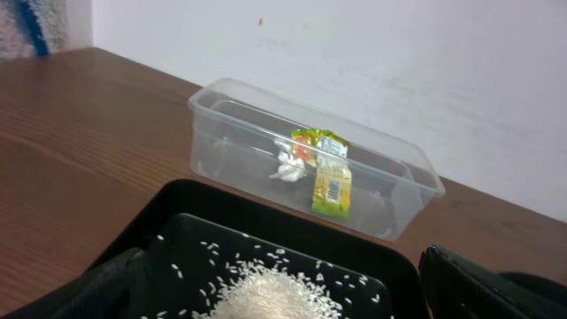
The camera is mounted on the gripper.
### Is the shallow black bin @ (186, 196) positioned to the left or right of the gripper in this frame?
Left

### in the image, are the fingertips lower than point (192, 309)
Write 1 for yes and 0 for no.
0

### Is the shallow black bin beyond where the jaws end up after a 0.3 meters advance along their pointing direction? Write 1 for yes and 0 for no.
0

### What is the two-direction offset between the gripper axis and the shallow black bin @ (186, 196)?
Left 0.105 meters, down 0.096 meters

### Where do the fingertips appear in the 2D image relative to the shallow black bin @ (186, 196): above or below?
Below

